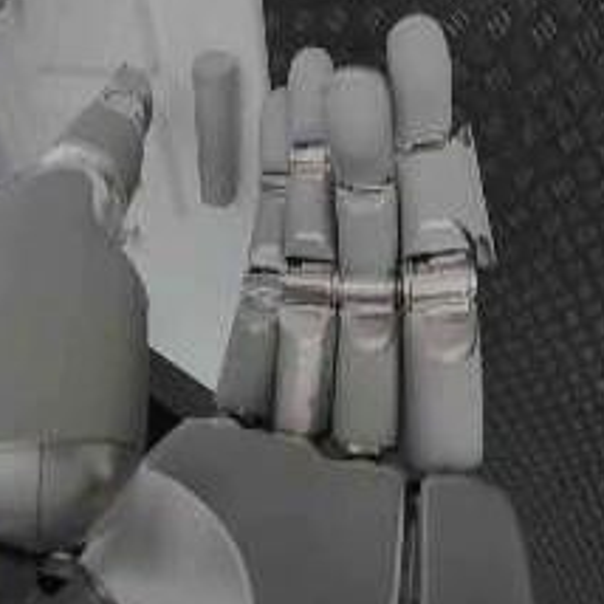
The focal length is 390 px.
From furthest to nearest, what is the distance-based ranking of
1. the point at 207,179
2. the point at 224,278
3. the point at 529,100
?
1. the point at 224,278
2. the point at 207,179
3. the point at 529,100

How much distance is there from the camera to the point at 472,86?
10.1 centimetres

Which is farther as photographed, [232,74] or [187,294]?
[187,294]

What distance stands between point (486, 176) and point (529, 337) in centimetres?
6.1

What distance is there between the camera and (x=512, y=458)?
19.4 cm

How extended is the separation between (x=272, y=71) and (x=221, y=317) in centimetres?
14.1

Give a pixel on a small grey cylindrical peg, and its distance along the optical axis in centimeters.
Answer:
[215, 125], 13.0 centimeters

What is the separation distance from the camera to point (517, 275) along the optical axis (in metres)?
0.13

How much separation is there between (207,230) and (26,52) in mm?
140

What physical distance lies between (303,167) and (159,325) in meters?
0.23

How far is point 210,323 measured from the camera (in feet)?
0.82

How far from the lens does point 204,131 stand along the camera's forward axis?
132mm

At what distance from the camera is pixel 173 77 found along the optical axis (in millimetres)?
138

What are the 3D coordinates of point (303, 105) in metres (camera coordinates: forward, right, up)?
(0.101, 0.002, 0.043)

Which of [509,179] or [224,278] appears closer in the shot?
[509,179]

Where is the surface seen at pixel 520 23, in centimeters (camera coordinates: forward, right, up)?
(8.5, 6.2, 5.4)

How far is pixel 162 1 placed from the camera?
117 mm

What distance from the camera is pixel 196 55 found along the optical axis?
128 millimetres
